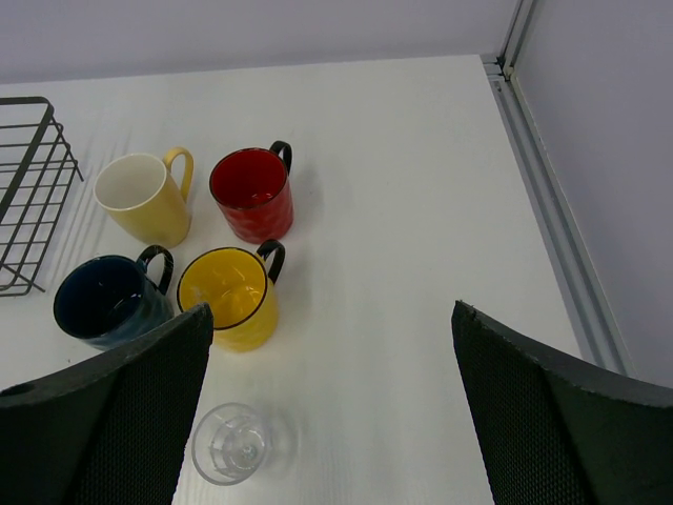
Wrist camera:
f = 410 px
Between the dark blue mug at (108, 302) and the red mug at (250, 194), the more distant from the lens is the red mug.
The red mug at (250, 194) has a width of 8.7 centimeters.
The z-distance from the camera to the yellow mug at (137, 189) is 48.0 centimeters.
